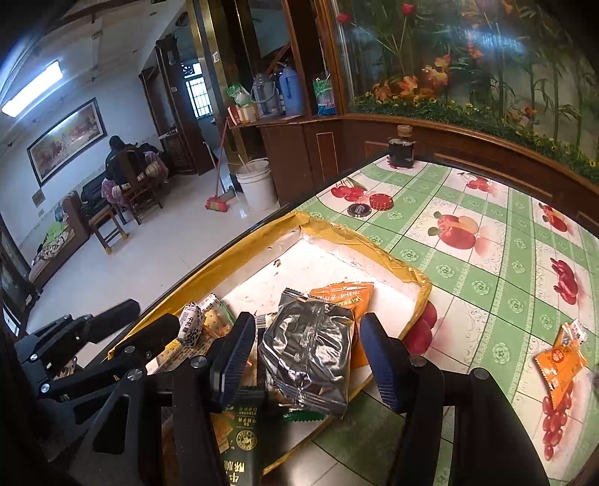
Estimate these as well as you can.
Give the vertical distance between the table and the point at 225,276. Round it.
0.02m
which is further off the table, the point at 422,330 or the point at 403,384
The point at 403,384
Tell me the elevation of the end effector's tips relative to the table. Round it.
0.08m
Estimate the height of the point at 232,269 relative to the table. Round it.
0.02m
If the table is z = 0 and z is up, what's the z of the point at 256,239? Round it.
0.04m
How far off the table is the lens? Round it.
0.19m
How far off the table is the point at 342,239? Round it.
0.03m
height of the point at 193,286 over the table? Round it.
0.04m
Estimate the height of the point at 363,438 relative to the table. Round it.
0.00m
